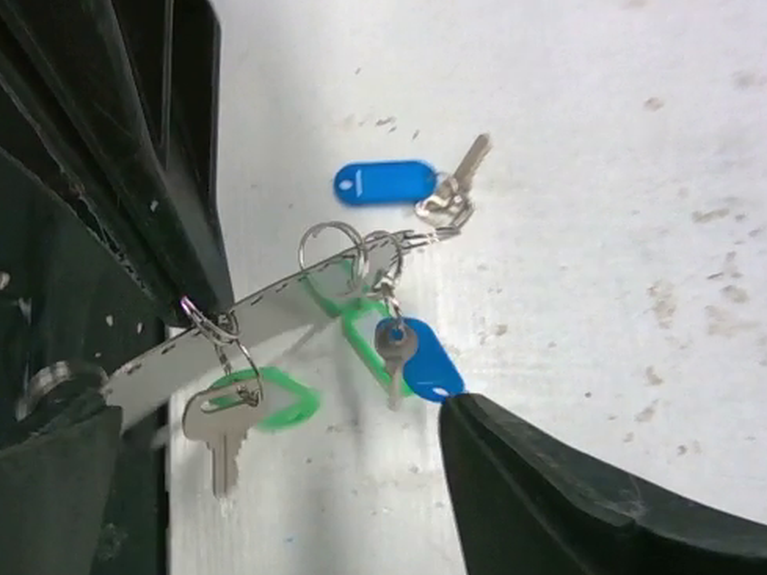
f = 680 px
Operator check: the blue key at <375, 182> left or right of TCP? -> The side of the gripper that the blue key at <375, 182> is on is the right.
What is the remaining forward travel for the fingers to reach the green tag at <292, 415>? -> Depth-wise, along the approach, the green tag at <292, 415> lies in front of the fingers by 8.0 centimeters.
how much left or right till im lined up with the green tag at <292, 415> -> The lateral offset of the green tag at <292, 415> from the gripper fingertips is 0.4 centimeters right.
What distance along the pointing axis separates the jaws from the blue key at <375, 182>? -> In the pointing direction, the distance still to close between the jaws and the blue key at <375, 182> is 17.7 centimeters.
